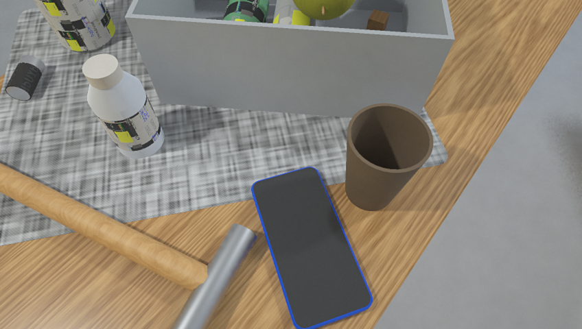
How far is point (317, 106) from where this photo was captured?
0.434 m

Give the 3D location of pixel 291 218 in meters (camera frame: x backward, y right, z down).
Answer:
(-0.369, 0.000, 0.053)

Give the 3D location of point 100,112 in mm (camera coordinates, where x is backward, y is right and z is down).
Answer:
(-349, -173, -47)

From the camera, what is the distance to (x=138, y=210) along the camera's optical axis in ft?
1.251

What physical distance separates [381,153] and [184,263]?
0.694ft

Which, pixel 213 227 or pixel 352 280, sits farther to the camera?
pixel 213 227

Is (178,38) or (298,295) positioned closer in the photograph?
(298,295)

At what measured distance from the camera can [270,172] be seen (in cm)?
40.6

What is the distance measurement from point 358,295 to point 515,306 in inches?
33.15

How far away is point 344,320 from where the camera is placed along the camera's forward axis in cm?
33.0

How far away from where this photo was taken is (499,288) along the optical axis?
98.4 cm

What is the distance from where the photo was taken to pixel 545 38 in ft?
1.714

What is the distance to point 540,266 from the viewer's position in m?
1.015

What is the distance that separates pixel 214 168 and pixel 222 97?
0.086 metres

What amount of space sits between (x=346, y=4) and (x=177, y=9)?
207 mm

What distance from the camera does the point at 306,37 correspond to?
1.159 ft

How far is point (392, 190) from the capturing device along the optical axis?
334mm

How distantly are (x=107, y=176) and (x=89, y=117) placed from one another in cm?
8.8

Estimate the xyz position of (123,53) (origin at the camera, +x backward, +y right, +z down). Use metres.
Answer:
(-0.498, -0.217, -0.145)

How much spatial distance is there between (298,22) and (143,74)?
0.202 m
